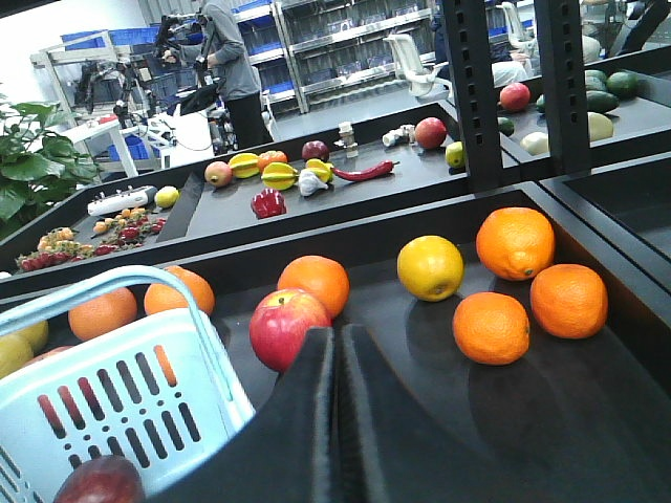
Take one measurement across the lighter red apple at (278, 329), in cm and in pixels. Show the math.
Physical size ~ 8.9 cm
Endpoints: (256, 352), (313, 296)
Size in the image = sqrt((313 - 256)**2 + (352 - 296)**2) = 80 px
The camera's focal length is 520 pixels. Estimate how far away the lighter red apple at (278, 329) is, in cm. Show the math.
Depth = focal length * physical size / size in the image = 520 * 8.9 / 80 = 57.9 cm
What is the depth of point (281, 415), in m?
0.081
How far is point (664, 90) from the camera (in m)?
1.207
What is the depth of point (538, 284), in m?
0.549
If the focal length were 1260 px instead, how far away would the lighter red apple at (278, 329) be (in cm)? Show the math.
Depth = focal length * physical size / size in the image = 1260 * 8.9 / 80 = 140.2 cm
